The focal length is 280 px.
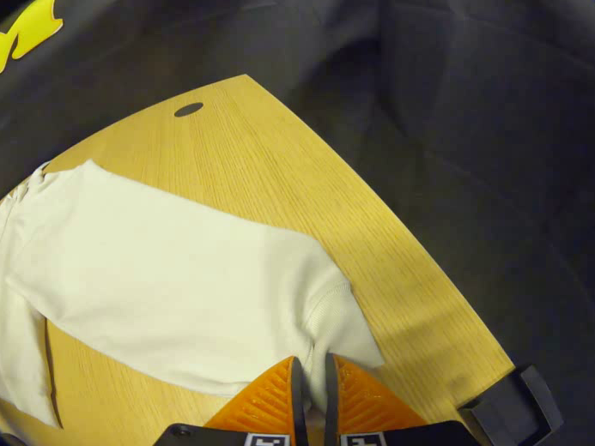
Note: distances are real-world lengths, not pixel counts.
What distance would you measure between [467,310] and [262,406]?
134 millimetres

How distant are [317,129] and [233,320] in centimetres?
62.3

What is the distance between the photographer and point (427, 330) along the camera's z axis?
136 millimetres

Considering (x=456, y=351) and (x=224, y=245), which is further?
(x=224, y=245)

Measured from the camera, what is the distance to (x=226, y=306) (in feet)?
0.516

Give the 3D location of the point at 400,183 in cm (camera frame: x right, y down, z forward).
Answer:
(25.9, -11.5, 65.6)

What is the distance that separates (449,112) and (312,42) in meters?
0.338

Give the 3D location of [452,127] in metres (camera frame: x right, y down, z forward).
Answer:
(0.279, -0.204, 0.416)

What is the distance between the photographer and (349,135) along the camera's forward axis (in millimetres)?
707

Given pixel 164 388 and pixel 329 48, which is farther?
pixel 329 48

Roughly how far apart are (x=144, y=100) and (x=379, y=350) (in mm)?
647

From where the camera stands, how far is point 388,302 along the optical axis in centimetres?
15.3

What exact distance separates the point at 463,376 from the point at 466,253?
50.7 centimetres

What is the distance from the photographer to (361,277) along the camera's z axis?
0.167 m

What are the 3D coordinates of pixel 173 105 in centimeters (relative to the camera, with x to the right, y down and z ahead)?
(-24.4, -26.3, 45.1)

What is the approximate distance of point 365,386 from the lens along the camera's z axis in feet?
0.297

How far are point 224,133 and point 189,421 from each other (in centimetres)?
32.9

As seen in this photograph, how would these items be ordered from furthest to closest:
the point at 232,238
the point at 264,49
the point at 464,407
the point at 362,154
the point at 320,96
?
1. the point at 362,154
2. the point at 320,96
3. the point at 264,49
4. the point at 232,238
5. the point at 464,407

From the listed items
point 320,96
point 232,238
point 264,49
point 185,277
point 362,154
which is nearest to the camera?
point 185,277

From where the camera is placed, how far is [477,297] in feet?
1.789

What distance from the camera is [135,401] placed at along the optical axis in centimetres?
11.7

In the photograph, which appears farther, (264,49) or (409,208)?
(409,208)

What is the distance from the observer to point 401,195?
0.675 meters
